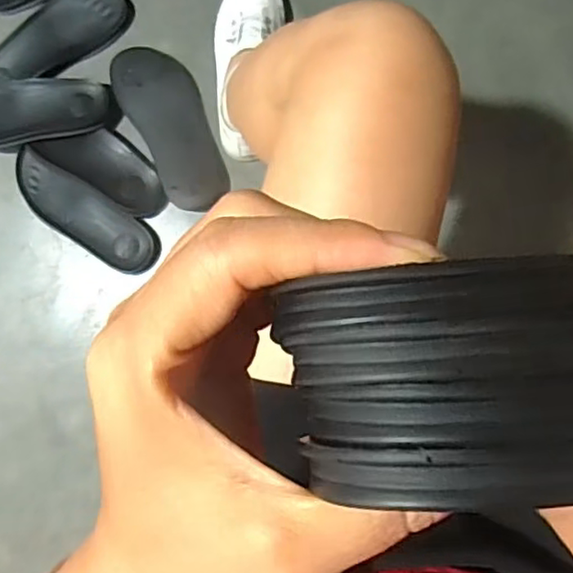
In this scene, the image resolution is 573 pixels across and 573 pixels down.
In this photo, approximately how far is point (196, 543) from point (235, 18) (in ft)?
2.39

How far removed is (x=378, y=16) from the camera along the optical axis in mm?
399

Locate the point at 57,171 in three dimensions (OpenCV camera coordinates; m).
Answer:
(-0.308, -0.155, 0.824)

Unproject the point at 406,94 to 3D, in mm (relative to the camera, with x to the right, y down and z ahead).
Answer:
(70, -113, 377)

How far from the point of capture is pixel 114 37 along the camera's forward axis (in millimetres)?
821

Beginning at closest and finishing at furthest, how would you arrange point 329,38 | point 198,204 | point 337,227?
point 337,227
point 329,38
point 198,204

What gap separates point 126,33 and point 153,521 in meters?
0.79

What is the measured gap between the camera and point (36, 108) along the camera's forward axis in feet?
2.67

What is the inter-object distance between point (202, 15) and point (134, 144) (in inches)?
7.60

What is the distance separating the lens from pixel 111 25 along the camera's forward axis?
32.35 inches

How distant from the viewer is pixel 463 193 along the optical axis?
2.645 ft

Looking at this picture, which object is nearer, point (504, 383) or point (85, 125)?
point (504, 383)

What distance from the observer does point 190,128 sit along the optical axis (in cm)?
81.5

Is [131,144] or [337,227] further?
[131,144]

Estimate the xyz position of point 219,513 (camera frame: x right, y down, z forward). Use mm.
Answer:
(-16, 53, 153)

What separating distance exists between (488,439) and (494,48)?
0.77m

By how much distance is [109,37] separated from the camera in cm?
82.1

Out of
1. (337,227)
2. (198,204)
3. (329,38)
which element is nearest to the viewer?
(337,227)

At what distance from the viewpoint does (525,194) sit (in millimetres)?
791

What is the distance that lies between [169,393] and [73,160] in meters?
0.74

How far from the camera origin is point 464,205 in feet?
2.65

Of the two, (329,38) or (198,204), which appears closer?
(329,38)
